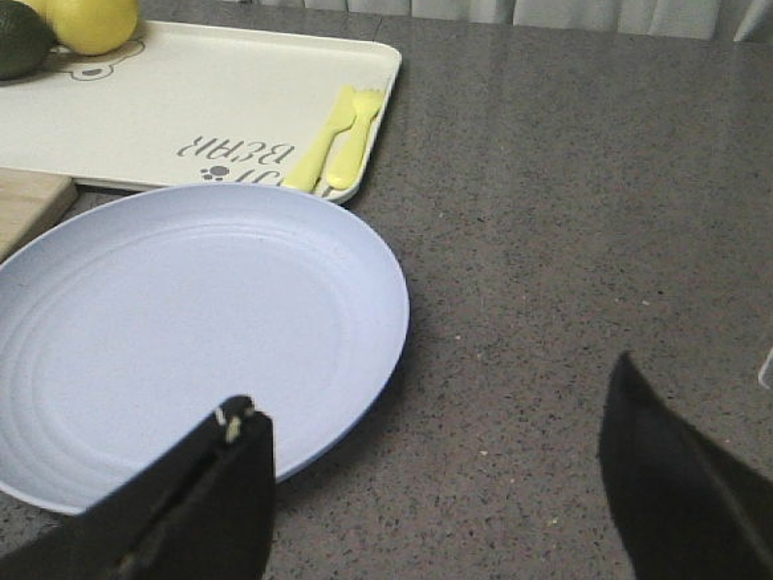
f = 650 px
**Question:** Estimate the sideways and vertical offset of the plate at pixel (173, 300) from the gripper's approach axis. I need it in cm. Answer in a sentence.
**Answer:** The sideways and vertical offset from the gripper's axis to the plate at pixel (173, 300) is 15.0 cm to the left and 8.7 cm down.

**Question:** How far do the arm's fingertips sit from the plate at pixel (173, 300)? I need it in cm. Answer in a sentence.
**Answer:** The distance separating the plate at pixel (173, 300) from the fingertips is 30.6 cm.

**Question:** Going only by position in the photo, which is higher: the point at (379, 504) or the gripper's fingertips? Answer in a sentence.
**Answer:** In the photo, the gripper's fingertips appear higher than the point at (379, 504).

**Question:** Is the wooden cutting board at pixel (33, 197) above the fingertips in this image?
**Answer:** Yes.

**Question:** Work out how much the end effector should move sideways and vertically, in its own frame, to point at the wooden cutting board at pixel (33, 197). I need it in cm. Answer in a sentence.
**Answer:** The in-plane displacement from the gripper axis to the wooden cutting board at pixel (33, 197) amounts to 25.8 cm to the left and 4.3 cm down.

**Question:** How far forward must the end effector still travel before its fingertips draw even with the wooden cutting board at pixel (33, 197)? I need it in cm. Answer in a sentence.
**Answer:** To be level with the wooden cutting board at pixel (33, 197), the gripper must still advance 31.8 cm.

